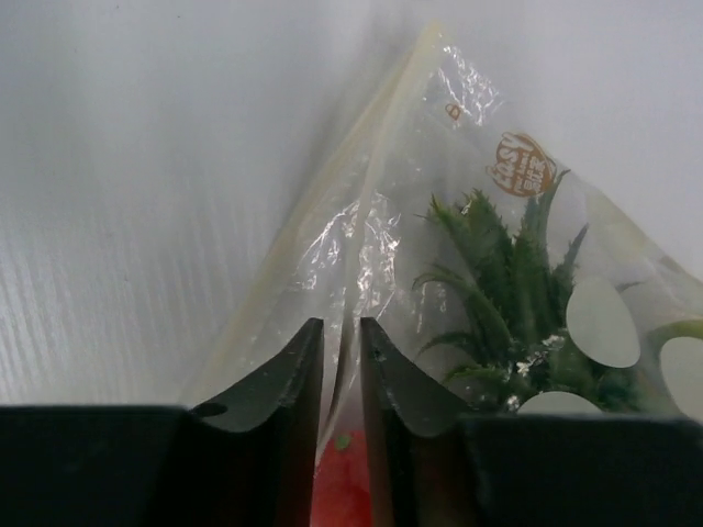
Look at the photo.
1. Estimate how far from the lens the spot at (109, 397) is. Measure in mm.
163
2. checking depth order, the spot at (109, 463) or the spot at (412, 176) nearer the camera?
spot at (109, 463)
3. what is distance of the spot at (255, 255) to the camera
Measure in mm.
171
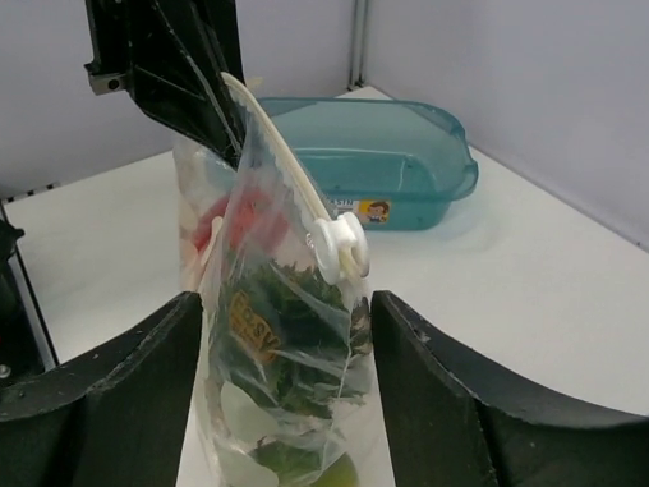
4. Estimate how far from the lens the spot at (597, 194) is. Measure in mm.
728
5. checking depth order, the spot at (68, 23) or the spot at (221, 7) nearer the camera?
spot at (221, 7)
6. what is distance of the spot at (184, 399) to the camera
Measure in mm.
123
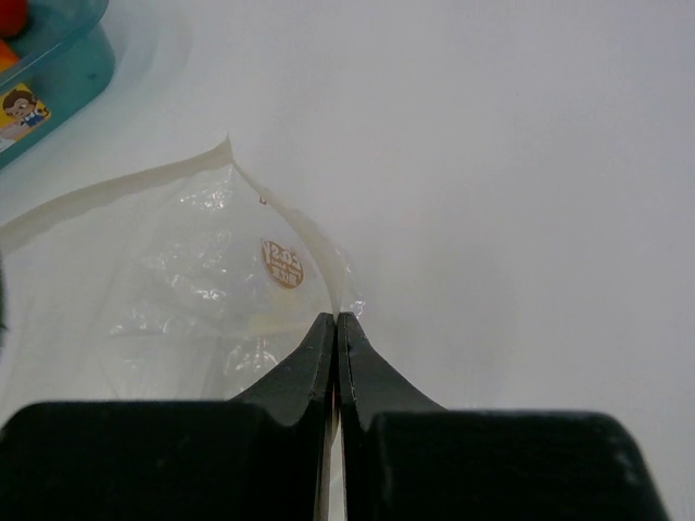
7. Estimate how far from the lens the spot at (112, 471) is. Measure in mm.
30
8. checking depth order, the spot at (666, 491) or the spot at (40, 121) nearer the camera?
spot at (666, 491)
9. what is distance of the spot at (1, 316) to the camera
Measure in mm.
371
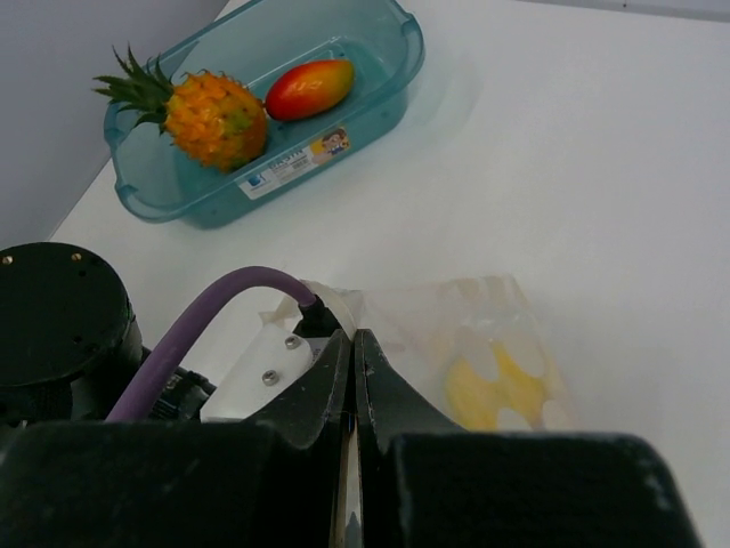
10. Estimate how far from the lens the spot at (590, 152) is. Measure in mm.
438
11. checking depth order, the spot at (315, 403) or the spot at (302, 99) nearer the camera?
spot at (315, 403)
12. what is distance of the spot at (459, 139) to the camera
Measure in mm.
486
